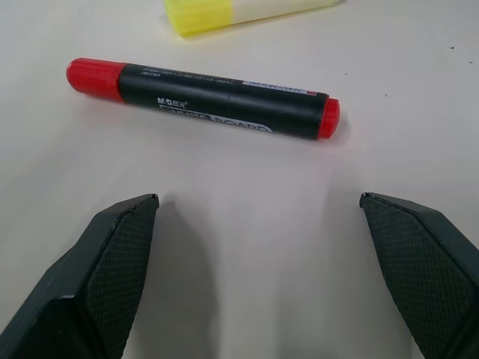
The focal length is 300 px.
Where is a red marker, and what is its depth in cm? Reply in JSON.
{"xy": [296, 112], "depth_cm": 10.5}
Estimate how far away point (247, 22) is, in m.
0.153
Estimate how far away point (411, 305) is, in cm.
7.1
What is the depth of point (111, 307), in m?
0.064
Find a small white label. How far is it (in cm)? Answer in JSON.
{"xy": [245, 82], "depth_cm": 11.2}
